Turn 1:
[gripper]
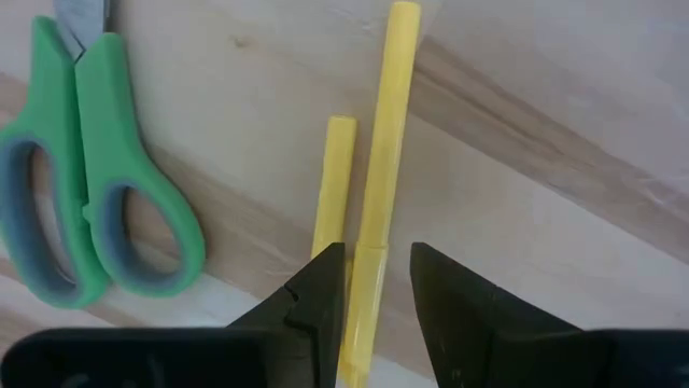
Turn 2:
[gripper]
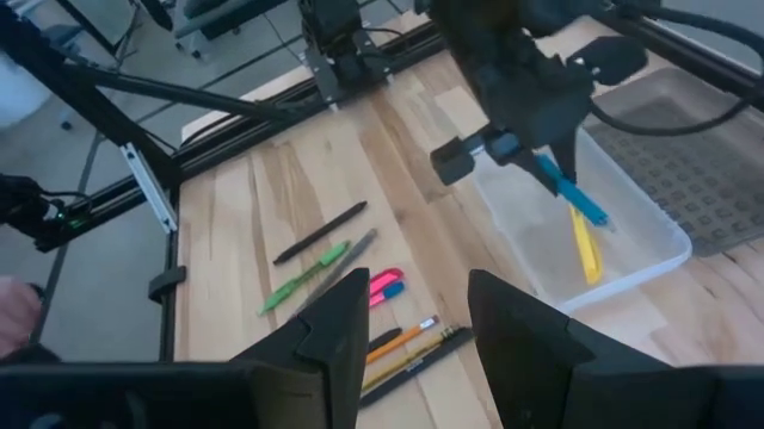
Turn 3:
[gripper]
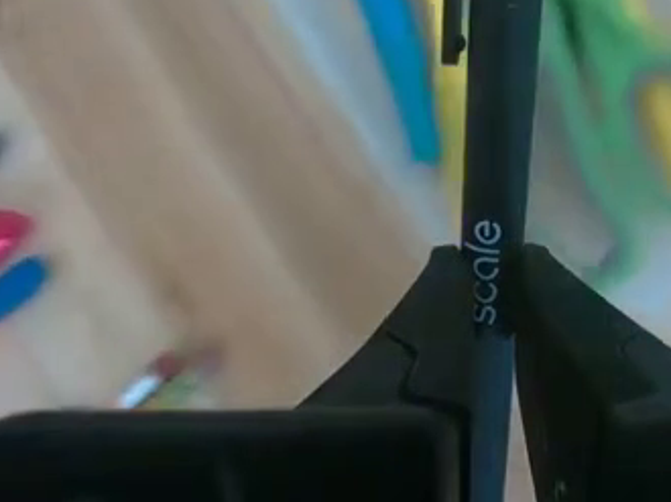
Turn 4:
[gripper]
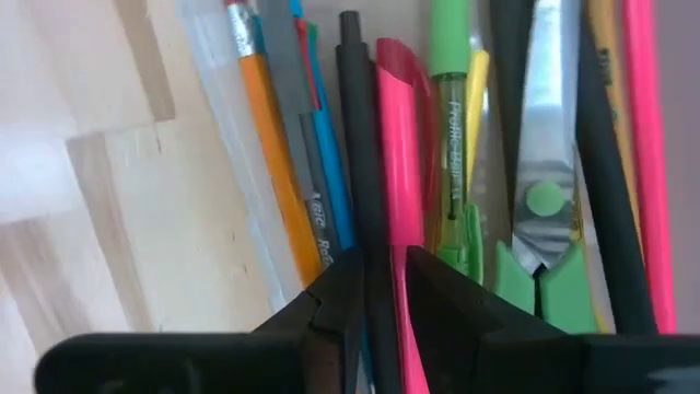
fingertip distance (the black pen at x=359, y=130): 40 mm.
